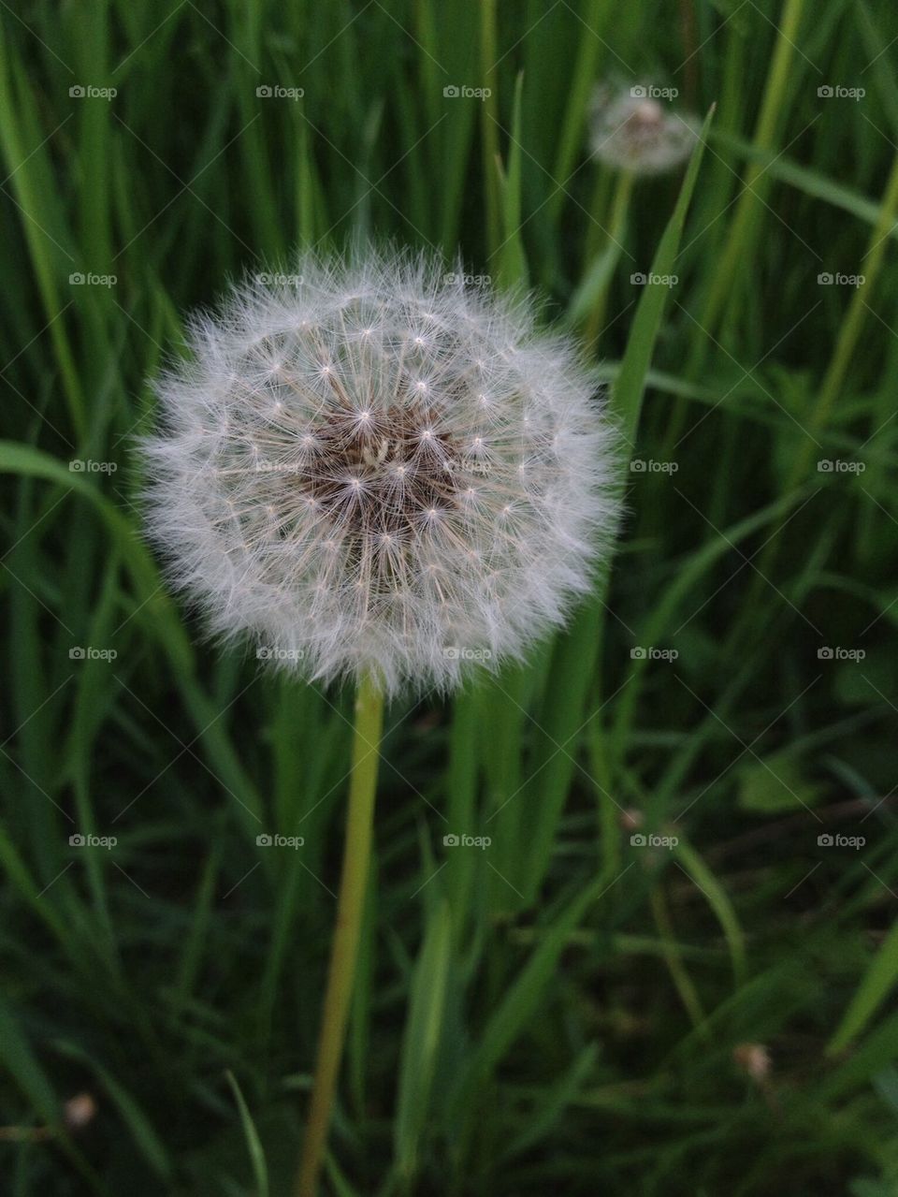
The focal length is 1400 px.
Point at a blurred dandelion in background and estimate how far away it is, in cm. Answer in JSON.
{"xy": [640, 129], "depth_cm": 47.4}
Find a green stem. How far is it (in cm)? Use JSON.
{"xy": [615, 240], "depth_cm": 43.2}
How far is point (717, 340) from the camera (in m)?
0.463
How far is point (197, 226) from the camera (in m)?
0.441
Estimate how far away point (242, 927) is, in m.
0.448
